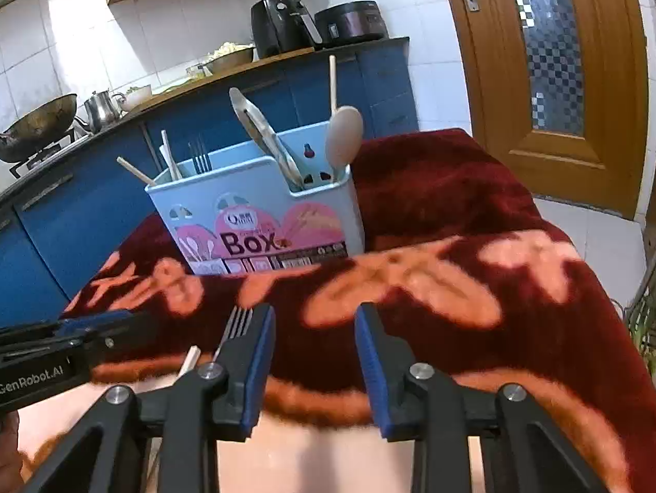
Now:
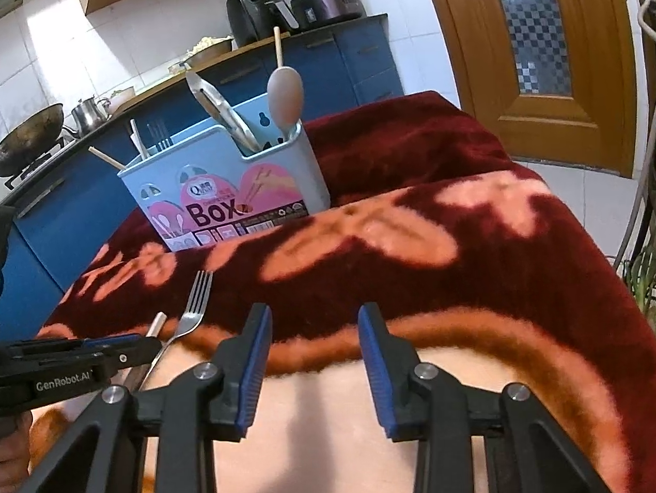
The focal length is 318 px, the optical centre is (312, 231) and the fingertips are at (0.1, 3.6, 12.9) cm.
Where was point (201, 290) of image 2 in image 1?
[238, 328]
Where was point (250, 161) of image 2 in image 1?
[298, 198]
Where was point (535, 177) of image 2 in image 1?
[566, 240]
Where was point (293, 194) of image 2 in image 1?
[336, 235]
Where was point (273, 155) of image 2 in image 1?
[321, 194]
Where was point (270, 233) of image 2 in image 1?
[308, 272]
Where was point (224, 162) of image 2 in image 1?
[269, 195]
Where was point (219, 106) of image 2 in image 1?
[263, 131]
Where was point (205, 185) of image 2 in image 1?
[245, 216]
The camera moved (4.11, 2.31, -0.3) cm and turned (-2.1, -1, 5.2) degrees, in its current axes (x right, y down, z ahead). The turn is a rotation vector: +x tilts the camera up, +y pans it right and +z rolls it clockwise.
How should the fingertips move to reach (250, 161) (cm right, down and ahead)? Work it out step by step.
In image 1: (298, 198)
Lens distortion: small
Corrected for the turn = (298, 198) rotated by (2.1, 1, -5.2) degrees = (300, 187)
Shift in x = 300 - 250 = 50 px
Pixels from centre = 300 - 312 = -12 px
Depth = (focal length * move right - pixels from centre * move ahead) / shift = (318 * 4.11 - (-12) * (-0.3)) / 50 = (1306.98 - 3.6) / 50 = 1303.38 / 50 = 26.1 cm
Right of the camera: about -5.3 cm
Down from the camera: about -5.9 cm
From the fingertips = (right, down, depth) - fingertips = (-5.3, -5.9, 26.1) - (0.1, 3.6, 12.9) = (-5.4, -9.5, 13.2) cm
Between the fingers? no
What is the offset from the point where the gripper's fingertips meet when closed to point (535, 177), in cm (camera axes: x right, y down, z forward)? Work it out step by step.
In image 1: (566, 240)
Lens distortion: too large to triangulate
Depth: about 20.3 cm
Right of the camera: about 17.6 cm
Down from the camera: about -4.2 cm
From the fingertips = (right, down, depth) - fingertips = (17.6, -4.2, 20.3) - (0.1, 3.6, 12.9) = (17.5, -7.8, 7.4) cm
Between the fingers? no
